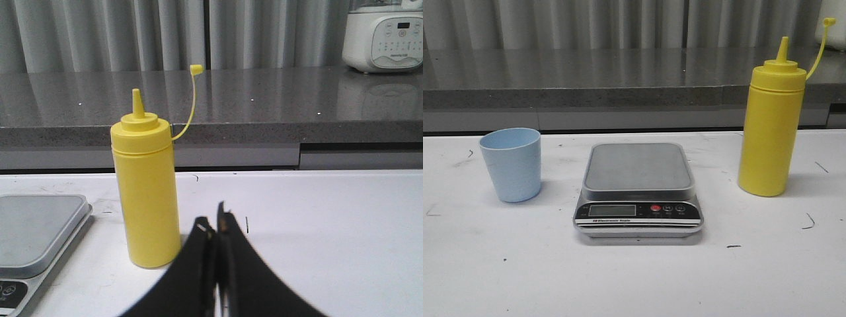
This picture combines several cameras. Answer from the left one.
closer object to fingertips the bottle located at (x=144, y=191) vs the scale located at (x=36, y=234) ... The bottle.
